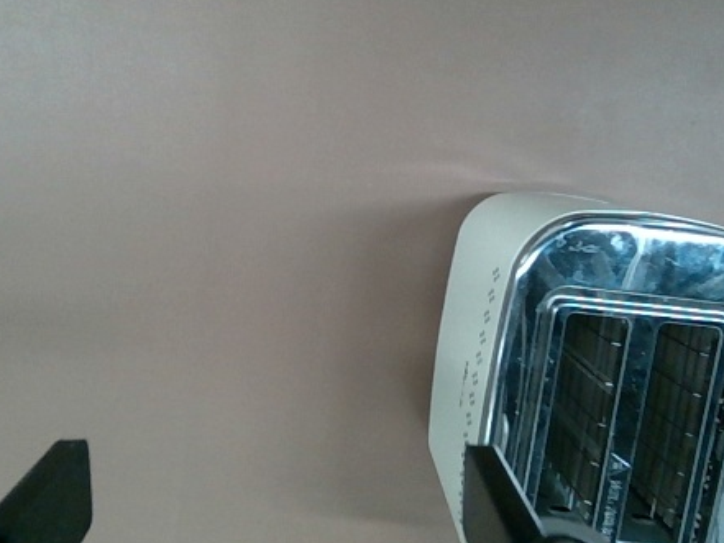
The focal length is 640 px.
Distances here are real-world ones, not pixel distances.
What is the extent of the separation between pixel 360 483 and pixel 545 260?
12.03 inches

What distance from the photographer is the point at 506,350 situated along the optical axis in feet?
1.192

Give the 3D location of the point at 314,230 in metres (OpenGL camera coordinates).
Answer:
(-0.040, 0.034, -0.521)

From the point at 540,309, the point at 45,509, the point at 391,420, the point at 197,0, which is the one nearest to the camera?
the point at 45,509

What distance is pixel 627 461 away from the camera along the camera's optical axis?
37.6 cm

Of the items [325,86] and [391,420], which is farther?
[391,420]

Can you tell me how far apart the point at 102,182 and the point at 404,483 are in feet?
1.190

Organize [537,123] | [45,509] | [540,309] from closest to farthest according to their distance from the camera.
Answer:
[45,509], [540,309], [537,123]

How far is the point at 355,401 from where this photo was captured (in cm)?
55.2

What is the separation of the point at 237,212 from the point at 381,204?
118 millimetres

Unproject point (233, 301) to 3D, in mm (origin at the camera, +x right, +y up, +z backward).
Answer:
(-107, -24, -529)

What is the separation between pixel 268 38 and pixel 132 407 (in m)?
0.331

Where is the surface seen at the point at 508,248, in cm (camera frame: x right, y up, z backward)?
(8.5, 1.4, -37.6)

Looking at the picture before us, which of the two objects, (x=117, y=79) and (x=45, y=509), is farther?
(x=117, y=79)

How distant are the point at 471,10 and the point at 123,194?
12.45 inches

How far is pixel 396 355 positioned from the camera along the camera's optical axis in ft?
1.789

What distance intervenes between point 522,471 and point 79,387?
0.370m

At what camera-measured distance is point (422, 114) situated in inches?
19.96

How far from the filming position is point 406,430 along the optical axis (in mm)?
559

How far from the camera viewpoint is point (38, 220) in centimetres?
50.7

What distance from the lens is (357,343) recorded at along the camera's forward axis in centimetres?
54.2

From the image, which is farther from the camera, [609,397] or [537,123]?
[537,123]

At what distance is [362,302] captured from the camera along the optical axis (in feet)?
1.755
